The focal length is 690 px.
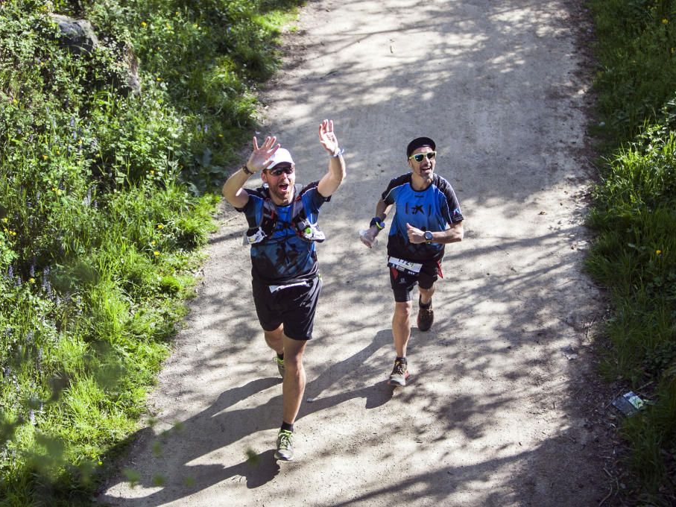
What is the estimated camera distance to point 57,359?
5986 mm

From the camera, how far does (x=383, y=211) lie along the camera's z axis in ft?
19.2

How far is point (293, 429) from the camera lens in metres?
5.67

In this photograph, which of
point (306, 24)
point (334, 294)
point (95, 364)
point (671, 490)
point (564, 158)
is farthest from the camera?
point (306, 24)

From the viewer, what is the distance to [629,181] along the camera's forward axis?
7871 millimetres

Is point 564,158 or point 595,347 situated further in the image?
point 564,158

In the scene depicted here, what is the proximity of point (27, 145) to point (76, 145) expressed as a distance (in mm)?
527

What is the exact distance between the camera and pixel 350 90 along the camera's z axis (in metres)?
10.3

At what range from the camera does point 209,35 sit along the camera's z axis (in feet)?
34.5

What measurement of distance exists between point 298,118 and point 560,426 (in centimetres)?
570

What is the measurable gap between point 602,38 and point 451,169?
14.0 ft

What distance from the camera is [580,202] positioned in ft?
27.1

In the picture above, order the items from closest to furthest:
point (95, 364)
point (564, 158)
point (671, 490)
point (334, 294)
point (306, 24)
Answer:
point (671, 490)
point (95, 364)
point (334, 294)
point (564, 158)
point (306, 24)

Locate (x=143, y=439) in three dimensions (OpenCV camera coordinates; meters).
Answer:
(-1.62, 1.54, 5.72)

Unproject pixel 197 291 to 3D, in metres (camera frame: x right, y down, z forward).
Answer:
(-1.47, 0.40, 7.25)

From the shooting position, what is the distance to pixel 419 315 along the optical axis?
6.64 m

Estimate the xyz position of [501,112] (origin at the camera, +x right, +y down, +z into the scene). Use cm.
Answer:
(231, -198, 976)

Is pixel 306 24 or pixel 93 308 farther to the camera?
pixel 306 24

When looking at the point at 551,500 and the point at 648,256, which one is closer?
the point at 551,500

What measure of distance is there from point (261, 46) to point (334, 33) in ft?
5.13

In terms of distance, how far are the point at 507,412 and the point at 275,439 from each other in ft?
6.55

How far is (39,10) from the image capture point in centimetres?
855

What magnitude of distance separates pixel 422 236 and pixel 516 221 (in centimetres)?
294
